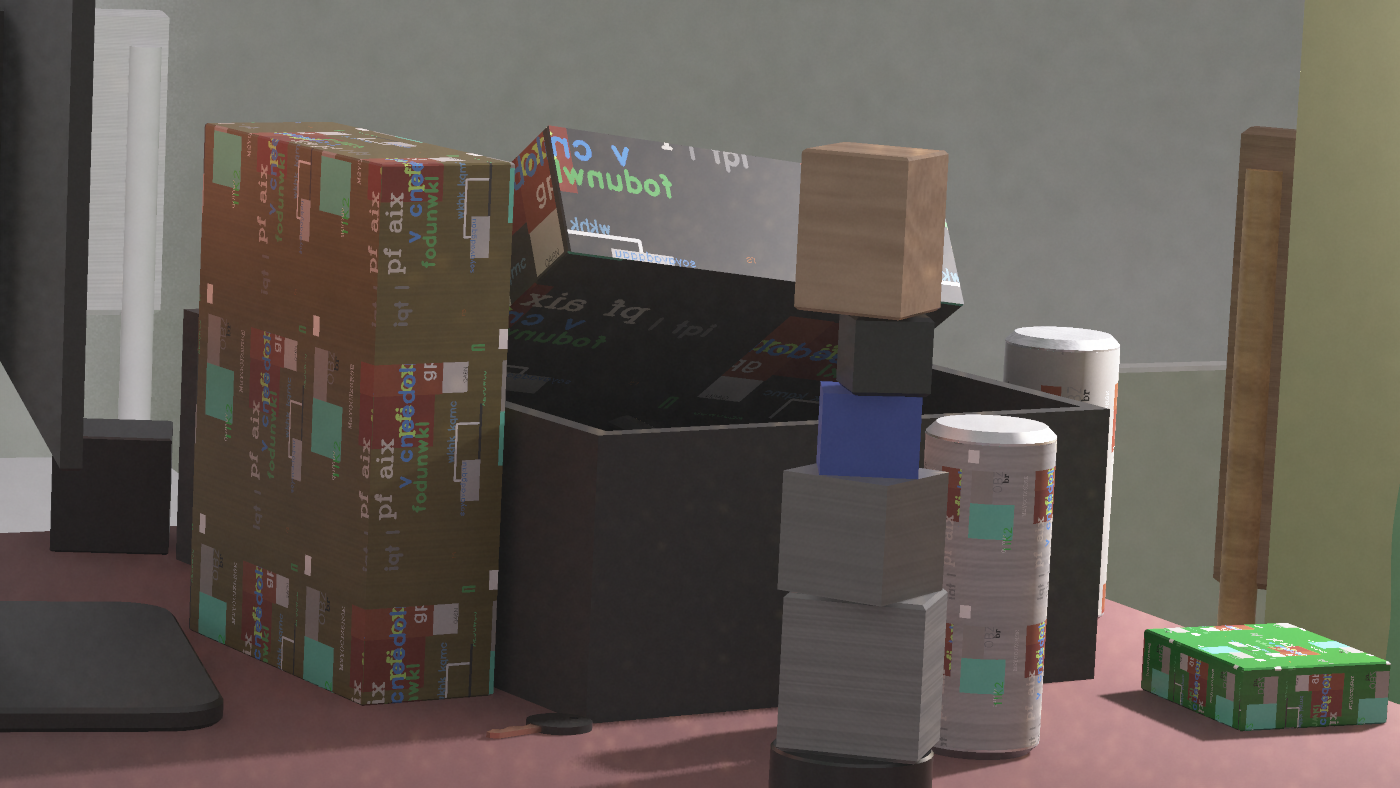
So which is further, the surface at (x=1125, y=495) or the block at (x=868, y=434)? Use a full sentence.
In terms of distance to the camera, between the surface at (x=1125, y=495) and the block at (x=868, y=434) the larger belongs to the surface at (x=1125, y=495).
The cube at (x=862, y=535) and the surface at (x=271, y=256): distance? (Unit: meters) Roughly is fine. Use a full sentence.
The cube at (x=862, y=535) and the surface at (x=271, y=256) are 0.5 meters apart.
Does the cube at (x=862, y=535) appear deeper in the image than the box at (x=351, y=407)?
No
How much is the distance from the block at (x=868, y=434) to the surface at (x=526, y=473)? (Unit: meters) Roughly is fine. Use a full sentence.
distance from the block at (x=868, y=434) to the surface at (x=526, y=473) is roughly 0.4 meters
